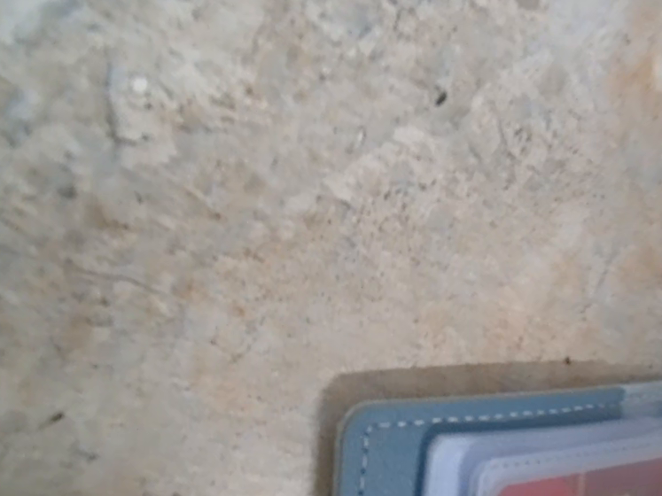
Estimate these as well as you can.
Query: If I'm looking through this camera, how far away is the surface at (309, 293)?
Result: 84 mm
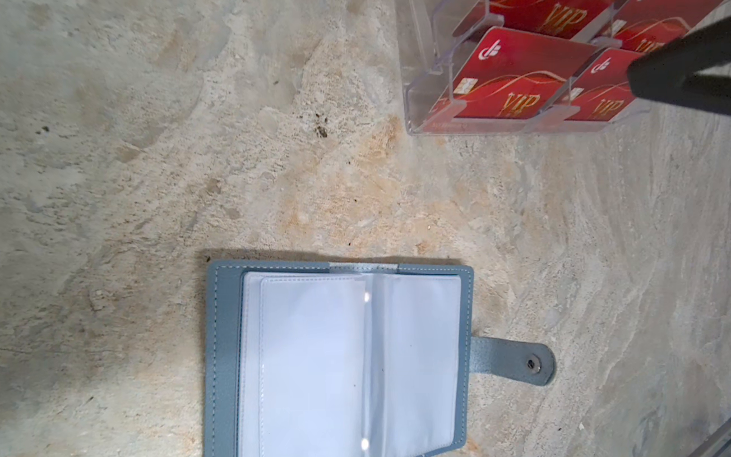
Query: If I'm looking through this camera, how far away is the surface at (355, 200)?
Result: 201 mm
